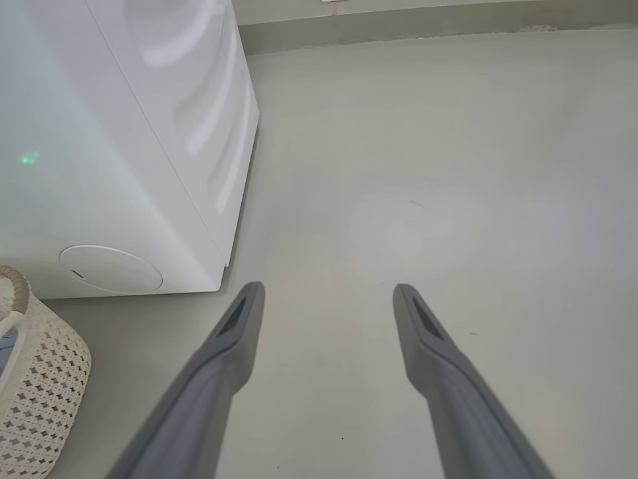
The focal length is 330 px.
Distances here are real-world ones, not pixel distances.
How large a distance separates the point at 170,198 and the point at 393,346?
0.267 meters

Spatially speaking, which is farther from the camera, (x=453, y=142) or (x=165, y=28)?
(x=453, y=142)

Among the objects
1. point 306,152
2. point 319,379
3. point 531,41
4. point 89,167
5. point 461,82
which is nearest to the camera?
point 89,167

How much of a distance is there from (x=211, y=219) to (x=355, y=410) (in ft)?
0.844

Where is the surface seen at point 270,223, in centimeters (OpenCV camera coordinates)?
(-7.2, -2.2, 47.6)

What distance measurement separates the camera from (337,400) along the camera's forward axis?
0.319m

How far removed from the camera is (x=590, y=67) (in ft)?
2.068

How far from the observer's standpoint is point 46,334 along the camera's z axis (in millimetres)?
308

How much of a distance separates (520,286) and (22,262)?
559 mm

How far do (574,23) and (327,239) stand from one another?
0.832 meters

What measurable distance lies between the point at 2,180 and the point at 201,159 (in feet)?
0.562

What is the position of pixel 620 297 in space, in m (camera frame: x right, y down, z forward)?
(0.328, 0.063, 0.346)

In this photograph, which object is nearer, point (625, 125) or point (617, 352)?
point (617, 352)

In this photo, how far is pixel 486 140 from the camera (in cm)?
53.0

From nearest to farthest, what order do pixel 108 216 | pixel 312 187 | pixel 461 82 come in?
pixel 108 216 < pixel 312 187 < pixel 461 82

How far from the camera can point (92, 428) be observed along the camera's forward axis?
335mm

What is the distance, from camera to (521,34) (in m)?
0.741

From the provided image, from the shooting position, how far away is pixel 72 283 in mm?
383

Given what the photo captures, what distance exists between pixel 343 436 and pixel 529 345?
207mm

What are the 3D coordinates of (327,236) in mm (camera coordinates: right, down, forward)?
(11, -3, 449)

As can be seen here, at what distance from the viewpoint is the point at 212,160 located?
0.391 meters

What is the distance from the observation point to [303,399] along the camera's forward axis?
324 mm

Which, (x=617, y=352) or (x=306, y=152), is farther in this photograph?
(x=306, y=152)
